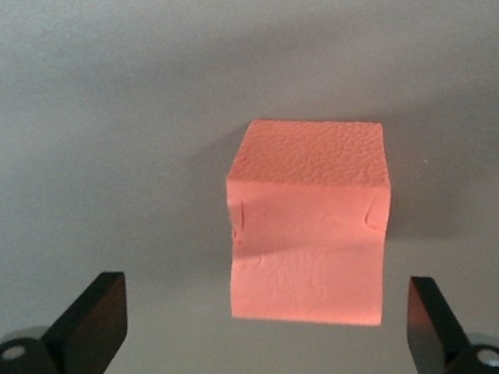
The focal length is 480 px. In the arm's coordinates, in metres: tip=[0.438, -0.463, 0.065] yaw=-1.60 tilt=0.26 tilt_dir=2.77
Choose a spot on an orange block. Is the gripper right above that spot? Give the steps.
Orange block: pixel (306, 219)
Going straight down, the gripper lands at: (272, 280)
Offset right in the picture ≈ 0.013 m
Offset up in the picture ≈ 0.025 m
Picture right, in the arm's axes = (cos(yaw), sin(yaw)) = (cos(-1.60), sin(-1.60)) = (-0.029, -1.000)
Picture up, in the arm's axes = (-sin(yaw), cos(yaw)) = (1.000, -0.029)
Move = offset right × picture right + offset up × picture up = 0.013 × (-0.029, -1.000) + 0.025 × (1.000, -0.029) = (0.025, -0.014) m
New position = tip + move = (0.438, -0.463) + (0.025, -0.014) = (0.463, -0.477) m
Length of the move = √(0.025² + (-0.014)²) = 0.029 m
Lined up (within 0.02 m)? 0.029 ≥ 0.02, so no
